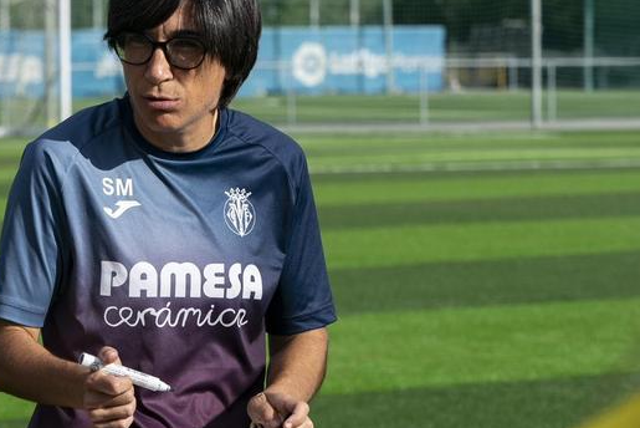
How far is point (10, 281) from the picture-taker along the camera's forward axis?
397cm

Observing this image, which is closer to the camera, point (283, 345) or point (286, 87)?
point (283, 345)

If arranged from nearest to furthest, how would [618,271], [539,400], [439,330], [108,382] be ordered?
[108,382] → [539,400] → [439,330] → [618,271]

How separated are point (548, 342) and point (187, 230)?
8738mm

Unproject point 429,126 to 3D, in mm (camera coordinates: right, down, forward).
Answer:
(2259, -1814, 41805)

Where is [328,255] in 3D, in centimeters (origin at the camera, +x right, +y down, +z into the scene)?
(7, 36, 1738)

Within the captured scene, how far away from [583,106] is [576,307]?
32.7 meters

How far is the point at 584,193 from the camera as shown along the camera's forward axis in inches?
936

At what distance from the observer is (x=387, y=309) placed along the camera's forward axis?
14330mm

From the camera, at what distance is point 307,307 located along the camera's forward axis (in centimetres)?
422

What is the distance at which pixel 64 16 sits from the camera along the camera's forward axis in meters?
33.5

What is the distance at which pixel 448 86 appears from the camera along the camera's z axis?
160ft

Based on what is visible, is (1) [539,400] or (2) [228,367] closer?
(2) [228,367]

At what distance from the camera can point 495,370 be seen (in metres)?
11.6

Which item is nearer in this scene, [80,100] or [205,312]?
[205,312]

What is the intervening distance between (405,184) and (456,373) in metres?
13.9

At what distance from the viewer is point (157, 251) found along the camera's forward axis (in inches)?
159

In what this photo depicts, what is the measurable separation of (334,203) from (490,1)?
28.7 metres

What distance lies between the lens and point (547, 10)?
48.9m

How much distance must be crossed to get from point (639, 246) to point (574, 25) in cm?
3185

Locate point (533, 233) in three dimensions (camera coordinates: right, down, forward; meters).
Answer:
(2.02, 0.18, 19.14)

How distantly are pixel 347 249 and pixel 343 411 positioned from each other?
298 inches

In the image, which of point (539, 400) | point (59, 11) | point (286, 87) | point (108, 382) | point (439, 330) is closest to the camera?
point (108, 382)
